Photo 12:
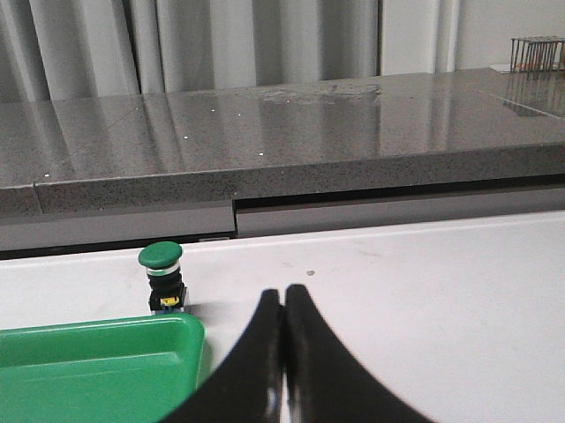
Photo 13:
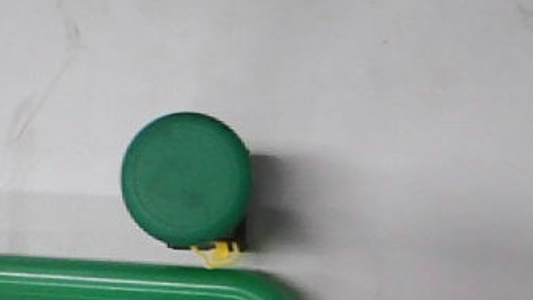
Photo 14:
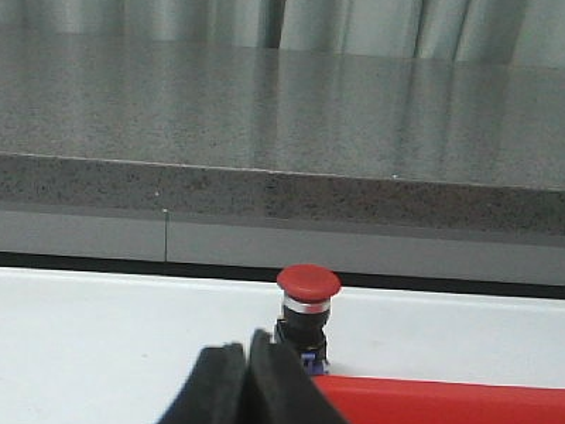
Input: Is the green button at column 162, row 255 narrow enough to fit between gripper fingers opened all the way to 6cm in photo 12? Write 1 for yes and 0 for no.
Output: 1
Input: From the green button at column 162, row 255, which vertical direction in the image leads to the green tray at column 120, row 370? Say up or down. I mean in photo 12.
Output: Down
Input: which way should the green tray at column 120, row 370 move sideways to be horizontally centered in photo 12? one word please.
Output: Right
